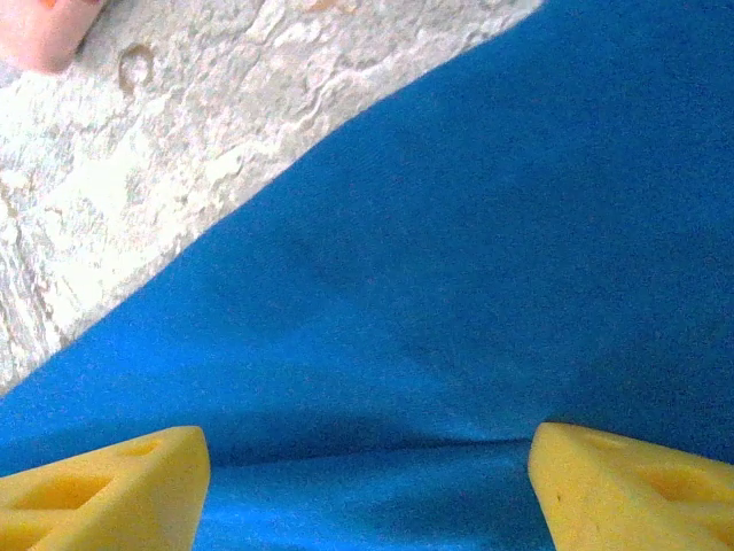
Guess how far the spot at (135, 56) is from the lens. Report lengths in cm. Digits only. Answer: 11
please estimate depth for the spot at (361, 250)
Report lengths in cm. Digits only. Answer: 10
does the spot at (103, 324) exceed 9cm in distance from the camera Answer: Yes.
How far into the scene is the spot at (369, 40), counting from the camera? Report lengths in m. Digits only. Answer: 0.09
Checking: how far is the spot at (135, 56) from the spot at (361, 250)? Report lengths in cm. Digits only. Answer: 8
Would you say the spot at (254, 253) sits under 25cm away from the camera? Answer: Yes.
